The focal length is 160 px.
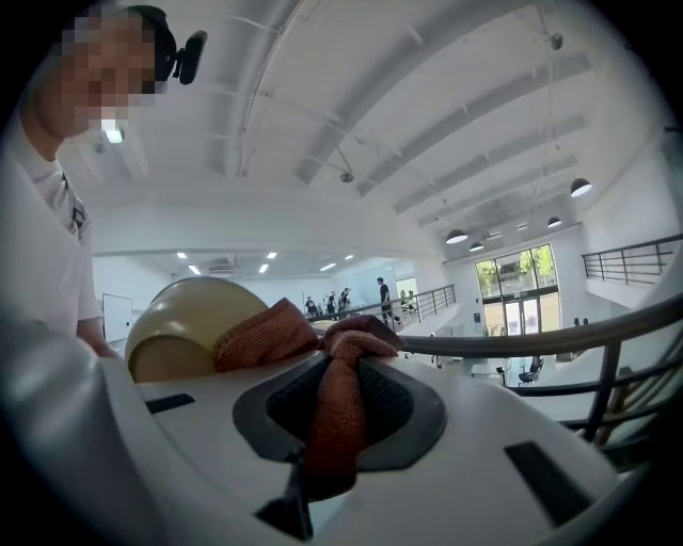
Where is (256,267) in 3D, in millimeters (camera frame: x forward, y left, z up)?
(5936, 3354, 242)

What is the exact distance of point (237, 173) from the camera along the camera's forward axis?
82.39 inches

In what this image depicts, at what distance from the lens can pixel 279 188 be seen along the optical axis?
2.706 meters

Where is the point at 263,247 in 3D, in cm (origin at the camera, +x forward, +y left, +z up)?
(242.0, 125.9, 40.6)

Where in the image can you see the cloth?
(333,411)

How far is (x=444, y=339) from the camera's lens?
0.613m

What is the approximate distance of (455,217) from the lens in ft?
15.652

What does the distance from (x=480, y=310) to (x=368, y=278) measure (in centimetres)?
521.3

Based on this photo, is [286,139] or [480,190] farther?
[480,190]

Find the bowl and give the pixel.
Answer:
[190,321]

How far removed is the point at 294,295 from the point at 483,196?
7.631m

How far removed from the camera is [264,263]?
5912mm

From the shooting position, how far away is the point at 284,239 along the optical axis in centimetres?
265.6

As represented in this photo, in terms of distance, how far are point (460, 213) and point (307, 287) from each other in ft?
21.142

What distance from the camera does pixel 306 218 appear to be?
2996mm

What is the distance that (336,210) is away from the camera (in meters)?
3.460

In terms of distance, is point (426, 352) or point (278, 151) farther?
point (278, 151)

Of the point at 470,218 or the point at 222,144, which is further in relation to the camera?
the point at 470,218

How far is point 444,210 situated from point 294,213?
466.3 centimetres
